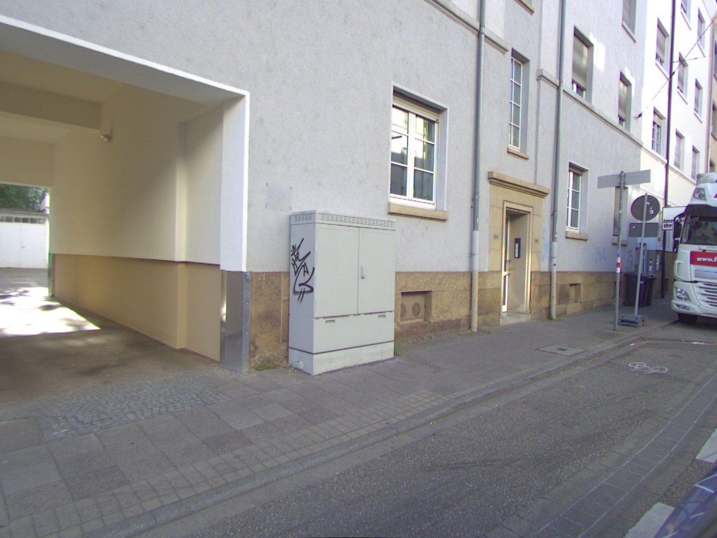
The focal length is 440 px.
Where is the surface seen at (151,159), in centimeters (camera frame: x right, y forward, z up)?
(-322, 685, 164)

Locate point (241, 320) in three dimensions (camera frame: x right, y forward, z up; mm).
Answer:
(-1346, 5133, -576)

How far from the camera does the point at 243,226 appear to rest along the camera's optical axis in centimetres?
509

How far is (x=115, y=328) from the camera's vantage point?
24.5 ft

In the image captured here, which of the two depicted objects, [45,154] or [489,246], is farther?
[45,154]

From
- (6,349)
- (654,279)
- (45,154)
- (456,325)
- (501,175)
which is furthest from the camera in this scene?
(654,279)

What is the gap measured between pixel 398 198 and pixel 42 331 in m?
6.07

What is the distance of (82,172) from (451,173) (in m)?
8.14

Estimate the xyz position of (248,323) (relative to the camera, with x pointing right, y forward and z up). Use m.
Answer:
(-1.25, 5.08, -0.59)

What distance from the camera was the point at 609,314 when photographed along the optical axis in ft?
38.4

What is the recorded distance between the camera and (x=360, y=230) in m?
5.58

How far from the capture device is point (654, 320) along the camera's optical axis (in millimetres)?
10958

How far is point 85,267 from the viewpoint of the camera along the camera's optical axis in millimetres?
10103

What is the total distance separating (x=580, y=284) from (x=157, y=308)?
10.8 metres

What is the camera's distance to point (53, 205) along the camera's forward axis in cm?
1234

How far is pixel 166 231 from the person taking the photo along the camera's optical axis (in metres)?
6.41

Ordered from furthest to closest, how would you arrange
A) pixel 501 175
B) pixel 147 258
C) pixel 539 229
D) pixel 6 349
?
1. pixel 539 229
2. pixel 501 175
3. pixel 147 258
4. pixel 6 349

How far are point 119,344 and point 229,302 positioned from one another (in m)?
2.34

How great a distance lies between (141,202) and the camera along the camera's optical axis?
717 cm

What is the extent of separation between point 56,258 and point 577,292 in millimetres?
14558

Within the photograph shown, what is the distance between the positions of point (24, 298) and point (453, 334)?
36.9ft

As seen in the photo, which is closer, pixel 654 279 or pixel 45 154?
pixel 45 154

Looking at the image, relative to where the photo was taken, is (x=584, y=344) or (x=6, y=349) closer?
(x=6, y=349)
